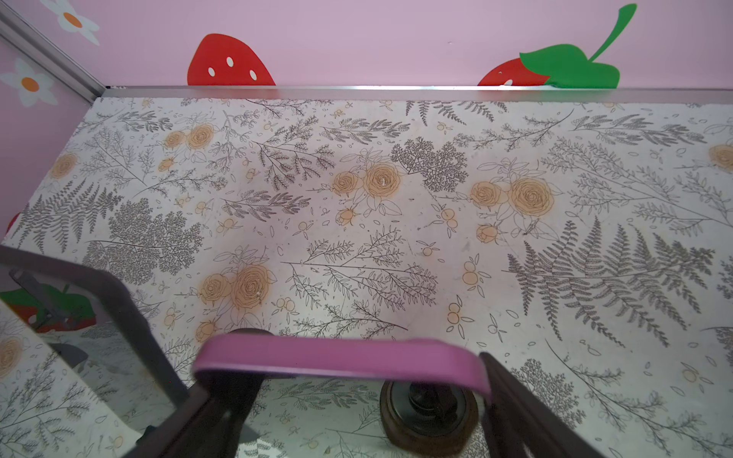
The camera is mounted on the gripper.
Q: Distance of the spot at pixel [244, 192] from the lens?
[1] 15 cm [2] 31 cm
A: 2
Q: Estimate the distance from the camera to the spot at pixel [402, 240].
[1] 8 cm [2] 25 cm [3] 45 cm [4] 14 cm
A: 2
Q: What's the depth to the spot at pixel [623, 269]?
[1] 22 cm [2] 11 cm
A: 1
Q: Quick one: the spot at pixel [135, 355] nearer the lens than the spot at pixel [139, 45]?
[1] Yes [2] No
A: 1
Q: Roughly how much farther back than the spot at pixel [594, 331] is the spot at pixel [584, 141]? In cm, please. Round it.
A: 6 cm
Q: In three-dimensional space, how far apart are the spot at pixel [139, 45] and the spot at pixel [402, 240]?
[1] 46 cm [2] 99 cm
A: 1
